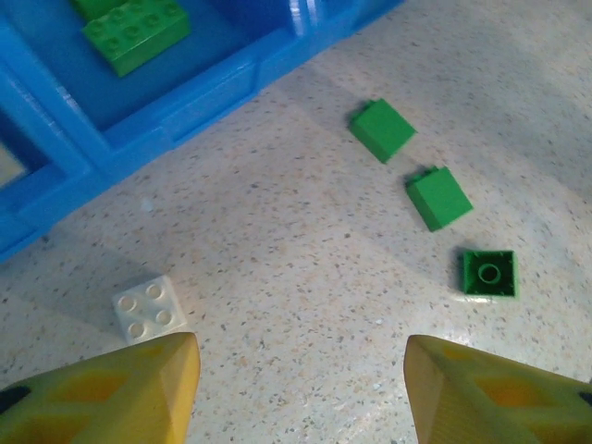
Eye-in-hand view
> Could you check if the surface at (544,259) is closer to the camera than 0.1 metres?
No.
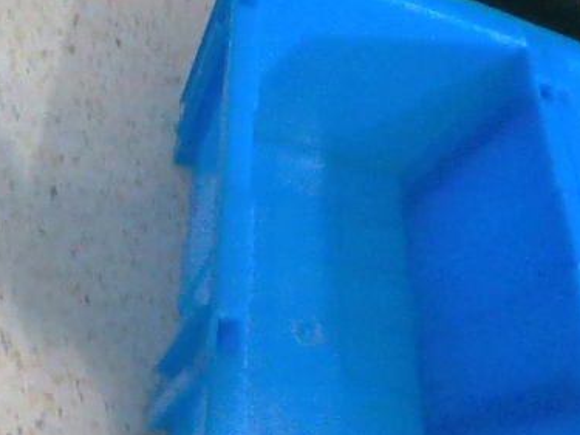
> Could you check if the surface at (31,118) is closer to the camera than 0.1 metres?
No.
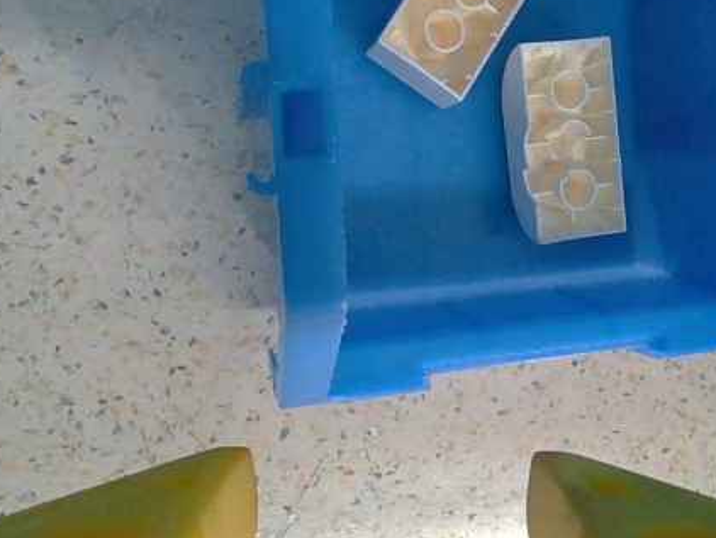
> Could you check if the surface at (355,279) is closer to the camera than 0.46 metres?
Yes.
